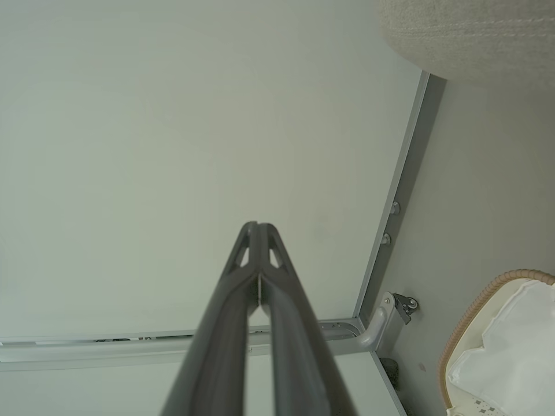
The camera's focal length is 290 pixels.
- Which lies at a shorter distance from the camera: the point at (117, 384) or the point at (82, 141)?
- The point at (82, 141)
- How far do you reckon the point at (434, 206) is from the point at (130, 143)?
- 700mm
- How far does the camera sit from the point at (130, 143)?
- 565mm
- The point at (322, 23) from the point at (82, 141), distance?
- 528mm
- Give me the direct distance from the point at (172, 18) to the point at (516, 165).
- 648mm
- Guess how far the point at (516, 165) is from the lens.
- 502mm
